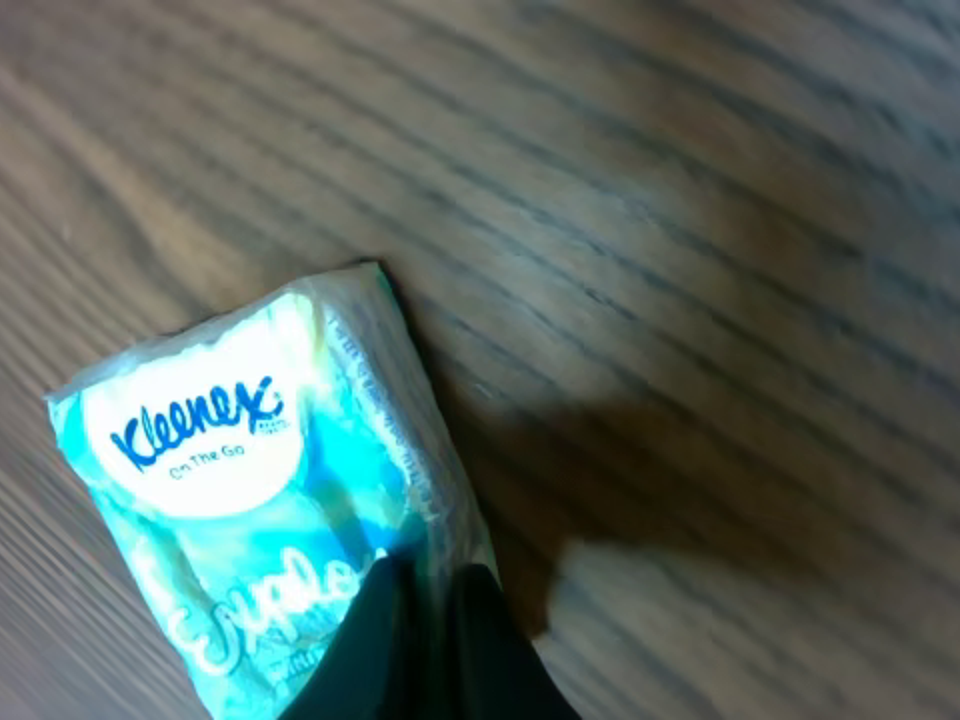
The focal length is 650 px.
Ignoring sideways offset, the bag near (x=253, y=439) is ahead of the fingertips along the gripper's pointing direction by 0.7 centimetres.
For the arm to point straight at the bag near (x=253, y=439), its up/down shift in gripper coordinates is 2.2 centimetres up.
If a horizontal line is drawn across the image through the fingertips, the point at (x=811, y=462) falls above it.
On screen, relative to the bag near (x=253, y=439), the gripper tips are lower.
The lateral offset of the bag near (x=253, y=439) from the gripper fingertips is 2.8 centimetres to the left.
